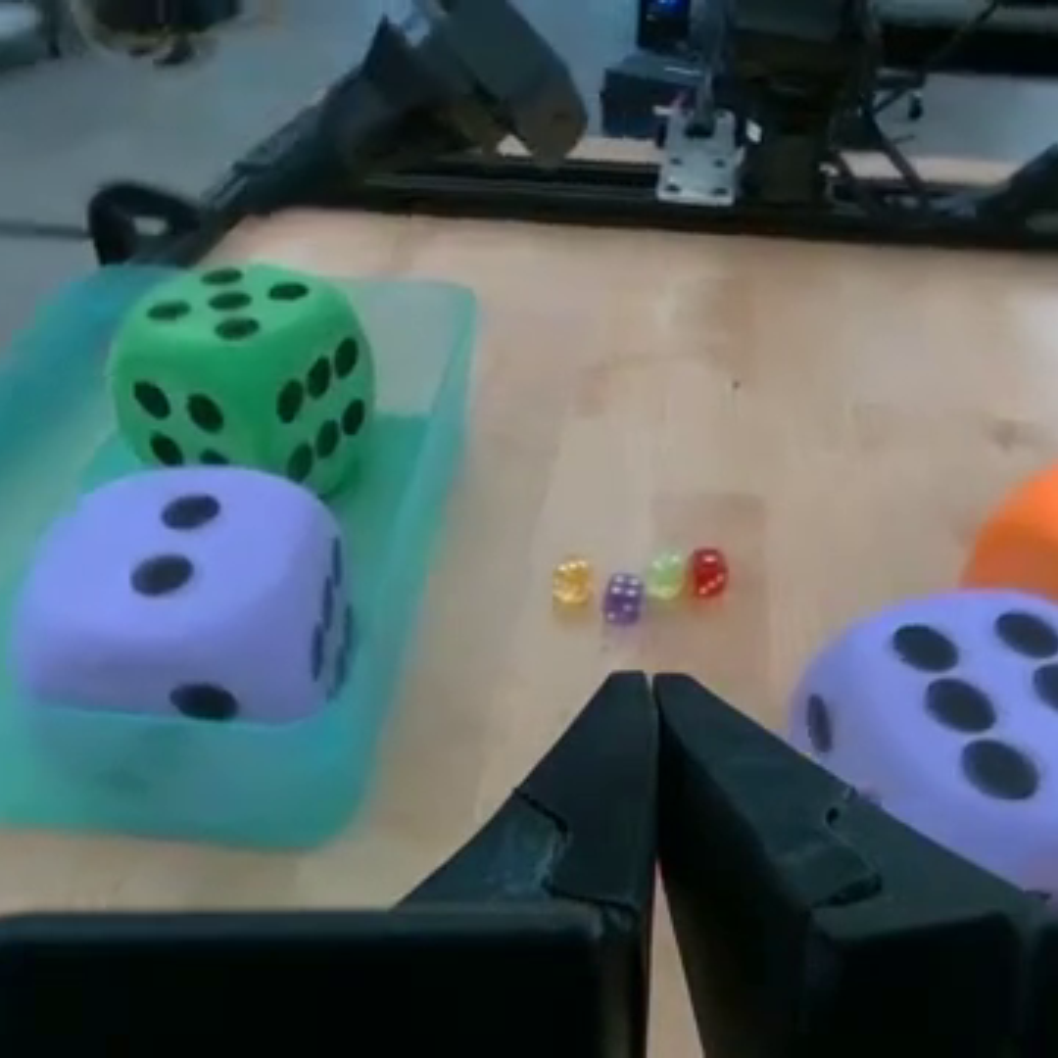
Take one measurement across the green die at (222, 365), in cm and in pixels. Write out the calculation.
Real size ≈ 10.4 cm
Edge pixels: (113, 345), (375, 395)
Size in the image = √((375 - 113)² + (395 - 345)²) = 267 px
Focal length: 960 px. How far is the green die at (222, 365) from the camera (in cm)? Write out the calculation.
Depth = focal length × real size / size in the image = 960 × 10.4 / 267 = 37.4 cm
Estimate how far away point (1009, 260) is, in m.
0.608
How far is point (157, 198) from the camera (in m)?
0.595
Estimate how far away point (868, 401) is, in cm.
47.9
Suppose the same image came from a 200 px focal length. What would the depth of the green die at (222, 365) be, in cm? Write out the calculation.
Depth = focal length × real size / size in the image = 200 × 10.4 / 267 = 7.8 cm
